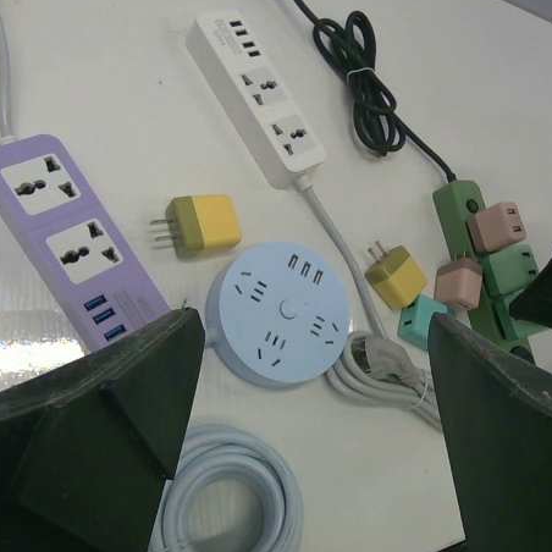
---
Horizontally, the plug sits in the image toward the right.
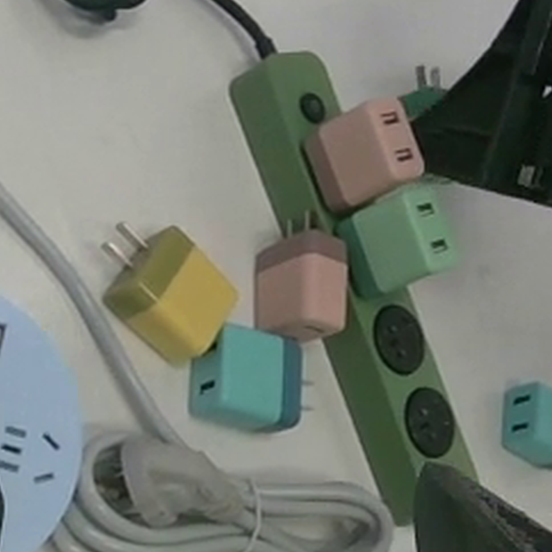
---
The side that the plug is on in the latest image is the left.
